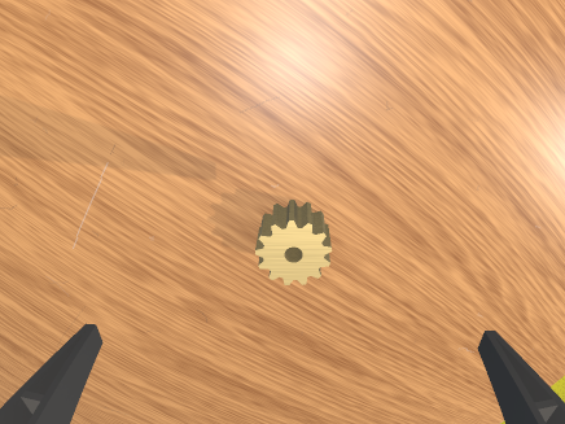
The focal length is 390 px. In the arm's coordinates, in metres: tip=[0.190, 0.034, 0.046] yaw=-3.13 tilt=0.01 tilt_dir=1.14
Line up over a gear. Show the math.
Gear: pixel (293, 236)
Spot straight below the gripper: (292, 236)
Offset right in the picture ≈ 0.000 m
Offset up in the picture ≈ 0.000 m
Picture right, in the arm's axes = (cos(yaw), sin(yaw)) = (cos(-3.13), sin(-3.13)) = (-1.000, -0.012)
Picture up, in the arm's axes = (-sin(yaw), cos(yaw)) = (0.012, -1.000)
Move = offset right * picture right + offset up * picture up = 0.000 * (-1.000, -0.012) + 0.000 * (0.012, -1.000) = (0.000, 0.000) m
Goal = tip + move = (0.190, 0.034) + (0.000, 0.000) = (0.190, 0.034) m
Length of the move = sqrt(0.000^2 + 0.000^2) = 0.000 m
Lined up to begin with (within 0.02 m)? 0.000 < 0.02, so yes
